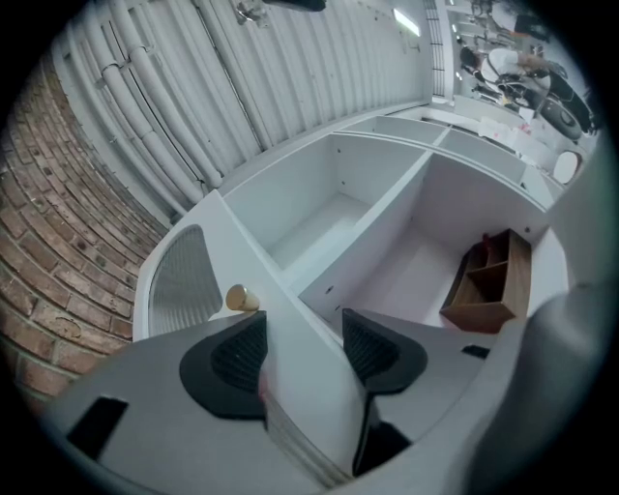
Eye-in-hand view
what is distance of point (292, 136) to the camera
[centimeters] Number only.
127.9
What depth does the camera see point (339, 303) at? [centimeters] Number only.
27.6
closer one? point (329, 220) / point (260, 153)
point (329, 220)
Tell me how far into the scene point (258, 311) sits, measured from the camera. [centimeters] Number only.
9.6
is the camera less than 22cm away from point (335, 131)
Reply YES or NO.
NO.
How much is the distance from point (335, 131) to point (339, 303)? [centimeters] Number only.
50.0
